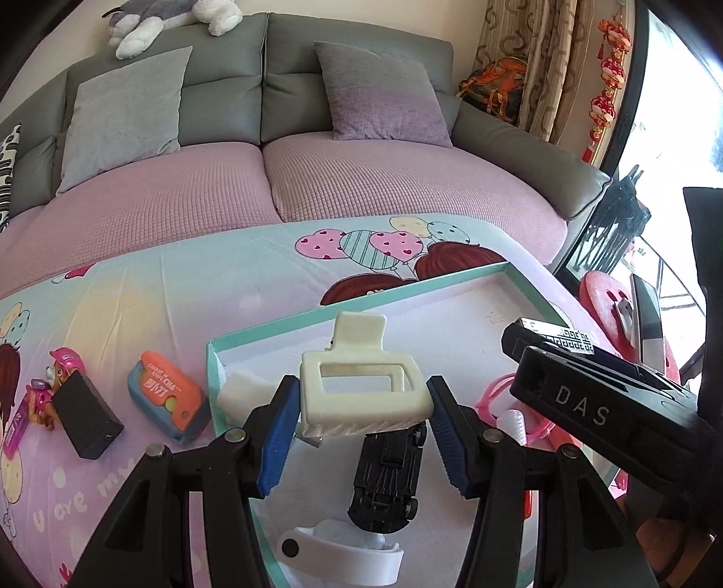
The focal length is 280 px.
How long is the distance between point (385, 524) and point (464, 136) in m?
1.156

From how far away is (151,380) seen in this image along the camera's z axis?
14.5 centimetres

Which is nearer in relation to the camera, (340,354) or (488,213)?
(340,354)

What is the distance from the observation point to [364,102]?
0.651 m

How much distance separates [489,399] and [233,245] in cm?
28.7

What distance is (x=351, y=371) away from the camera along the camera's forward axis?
0.374 feet

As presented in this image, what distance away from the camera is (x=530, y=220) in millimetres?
590

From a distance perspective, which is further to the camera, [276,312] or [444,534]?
[276,312]

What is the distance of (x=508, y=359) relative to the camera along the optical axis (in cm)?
21.8

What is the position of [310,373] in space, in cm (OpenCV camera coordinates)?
(-2.0, 3.1, 10.5)

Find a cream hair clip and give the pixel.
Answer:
(362, 389)

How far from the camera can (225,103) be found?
625mm

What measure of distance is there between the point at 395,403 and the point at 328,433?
0.028 metres

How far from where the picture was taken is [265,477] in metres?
0.064

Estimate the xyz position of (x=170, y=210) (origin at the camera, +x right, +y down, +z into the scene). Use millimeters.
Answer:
(-292, -133, 345)

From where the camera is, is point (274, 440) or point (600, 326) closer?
point (274, 440)

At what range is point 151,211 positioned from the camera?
1.101ft

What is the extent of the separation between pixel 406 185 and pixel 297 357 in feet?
1.299
